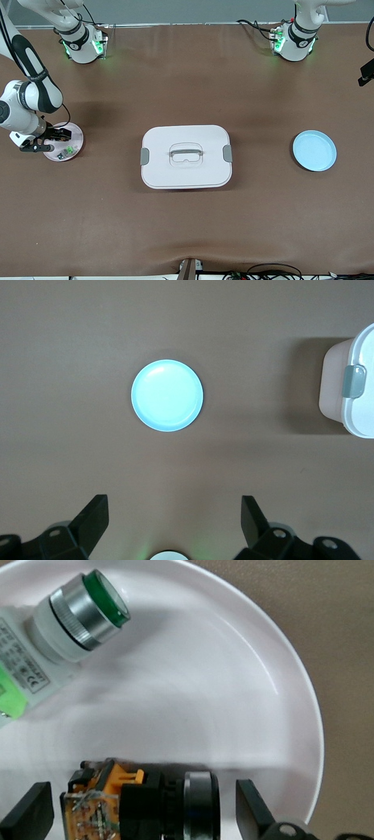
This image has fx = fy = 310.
What left-right shift would put the TCP in line with the green-and-silver switch at (42, 656)?
3.5 cm to the left.

What left-right shift would put the TCP in line with the pink plate at (227, 680)?
3.9 cm to the right.

Straight-line distance, gripper fingertips to the orange switch at (139, 812)?
Roughly 3.4 cm.

